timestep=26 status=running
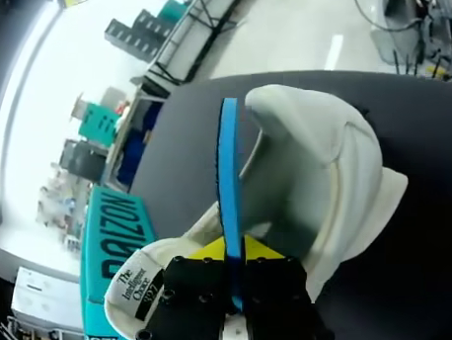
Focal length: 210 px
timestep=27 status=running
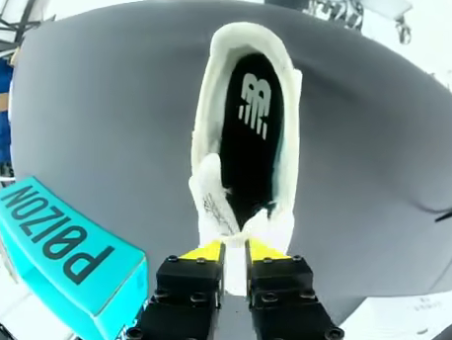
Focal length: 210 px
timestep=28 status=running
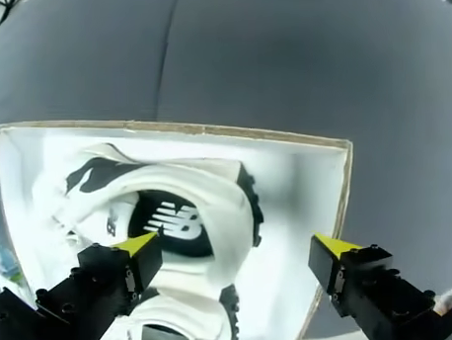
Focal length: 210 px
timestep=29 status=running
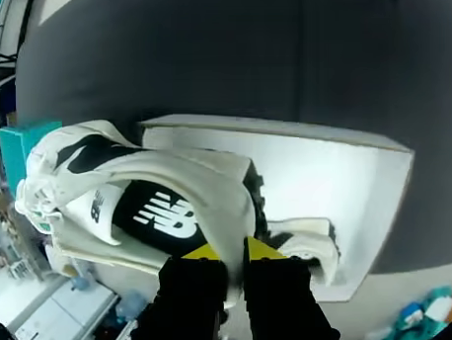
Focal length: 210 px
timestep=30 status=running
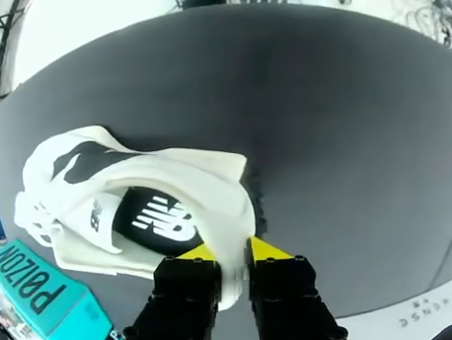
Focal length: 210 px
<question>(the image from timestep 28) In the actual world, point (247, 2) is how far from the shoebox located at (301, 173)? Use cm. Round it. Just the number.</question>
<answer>21</answer>
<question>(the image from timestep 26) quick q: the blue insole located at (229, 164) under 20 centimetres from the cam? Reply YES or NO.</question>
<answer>YES.</answer>
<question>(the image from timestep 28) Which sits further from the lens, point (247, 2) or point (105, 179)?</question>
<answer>point (247, 2)</answer>
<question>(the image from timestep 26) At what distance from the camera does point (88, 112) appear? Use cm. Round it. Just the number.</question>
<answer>207</answer>
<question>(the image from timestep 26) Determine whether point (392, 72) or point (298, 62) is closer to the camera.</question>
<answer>point (392, 72)</answer>
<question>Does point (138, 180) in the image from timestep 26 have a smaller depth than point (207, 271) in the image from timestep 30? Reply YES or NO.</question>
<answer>NO.</answer>
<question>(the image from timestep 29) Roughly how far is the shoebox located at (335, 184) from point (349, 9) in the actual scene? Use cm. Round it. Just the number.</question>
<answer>30</answer>
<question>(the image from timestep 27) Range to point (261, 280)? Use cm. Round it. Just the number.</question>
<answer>7</answer>
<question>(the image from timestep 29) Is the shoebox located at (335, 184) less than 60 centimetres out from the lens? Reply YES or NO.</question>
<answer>YES.</answer>
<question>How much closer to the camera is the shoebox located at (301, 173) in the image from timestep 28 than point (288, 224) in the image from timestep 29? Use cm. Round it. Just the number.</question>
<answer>15</answer>
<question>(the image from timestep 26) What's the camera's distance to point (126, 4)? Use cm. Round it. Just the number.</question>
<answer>198</answer>
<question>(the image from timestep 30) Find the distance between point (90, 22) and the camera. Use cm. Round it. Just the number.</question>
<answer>89</answer>
